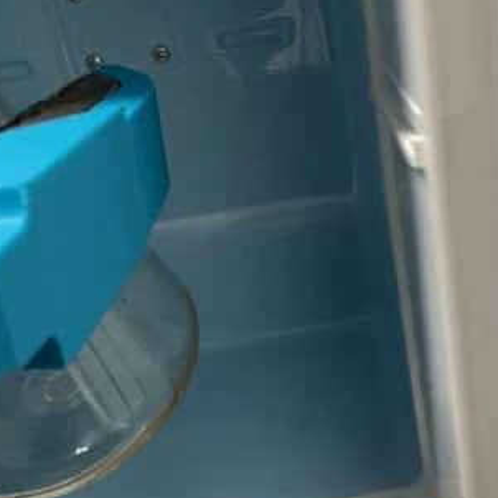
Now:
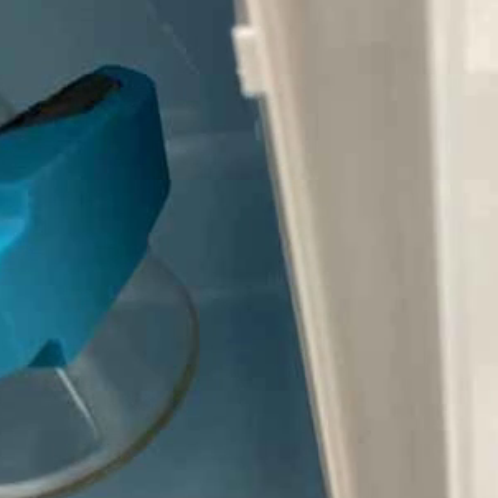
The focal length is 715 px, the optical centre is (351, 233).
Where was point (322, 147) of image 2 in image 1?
[452, 193]
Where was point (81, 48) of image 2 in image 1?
[225, 135]
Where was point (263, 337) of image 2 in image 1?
[359, 357]
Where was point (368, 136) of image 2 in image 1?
[477, 187]
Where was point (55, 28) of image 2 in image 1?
[207, 121]
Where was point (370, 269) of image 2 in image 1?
[476, 256]
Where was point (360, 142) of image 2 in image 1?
[472, 190]
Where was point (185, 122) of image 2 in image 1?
[299, 188]
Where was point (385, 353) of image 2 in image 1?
[483, 305]
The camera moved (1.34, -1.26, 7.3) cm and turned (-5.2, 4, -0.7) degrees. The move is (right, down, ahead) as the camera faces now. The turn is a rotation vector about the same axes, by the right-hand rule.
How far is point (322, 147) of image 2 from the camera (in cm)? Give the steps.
In image 1: (452, 193)
Lens distortion: small
Without the rotation = (452, 193) rotated by (5.2, -4, 0.7) degrees = (403, 129)
Shift in x = 403 - 322 = 81 px
Pixels from centre = 403 - 351 = 52 px
Depth = (focal length * move right - pixels from centre * move ahead) / shift = (715 * 1.34 - 52 * 7.3) / 81 = (958.1 - 379.6) / 81 = 578.5 / 81 = 7.1 cm
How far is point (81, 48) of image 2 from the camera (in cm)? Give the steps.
In image 1: (225, 135)
Lens distortion: small
Without the rotation = (225, 135) rotated by (5.2, -4, 0.7) degrees = (172, 64)
Shift in x = 172 - 81 = 91 px
Pixels from centre = 172 - 351 = -179 px
Depth = (focal length * move right - pixels from centre * move ahead) / shift = (715 * 1.34 - (-179) * 7.3) / 91 = (958.1 - (-1306.7)) / 91 = 2264.8 / 91 = 24.9 cm
